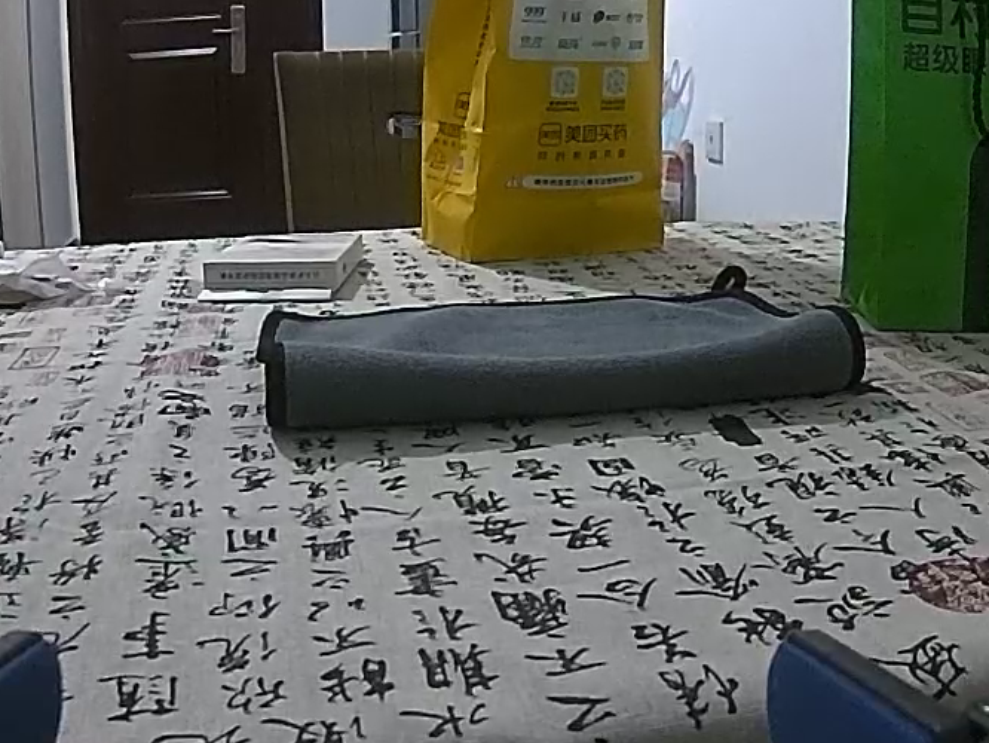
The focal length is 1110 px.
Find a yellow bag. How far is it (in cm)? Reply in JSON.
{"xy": [551, 69], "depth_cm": 82.5}
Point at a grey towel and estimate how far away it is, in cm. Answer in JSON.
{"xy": [562, 363], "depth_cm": 50.9}
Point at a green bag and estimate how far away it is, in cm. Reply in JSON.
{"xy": [982, 121], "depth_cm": 61.5}
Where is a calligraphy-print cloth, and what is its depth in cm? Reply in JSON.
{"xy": [425, 566], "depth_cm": 37.0}
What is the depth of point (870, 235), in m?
0.671
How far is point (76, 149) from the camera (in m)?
4.986
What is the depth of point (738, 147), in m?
2.174
